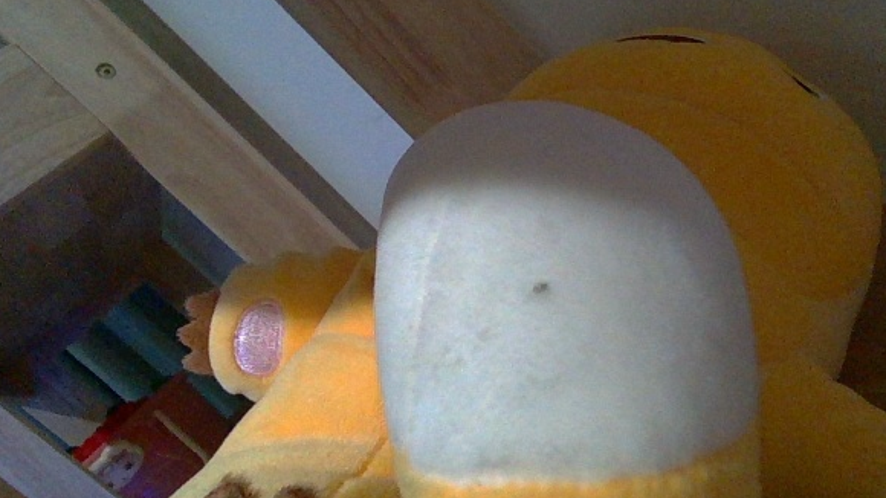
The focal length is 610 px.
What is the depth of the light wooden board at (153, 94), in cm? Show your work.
Real size ≈ 6.0 cm
Edge pixels: (116, 135), (174, 73)
Apparent size = sqrt((174 - 116)^2 + (135 - 73)^2) = 85 px
Distance = focal length * real size / apparent size = 610 * 6.0 / 85 = 43.1 cm
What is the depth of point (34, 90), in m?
0.403
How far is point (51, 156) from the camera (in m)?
0.405
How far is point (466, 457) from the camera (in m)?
0.071
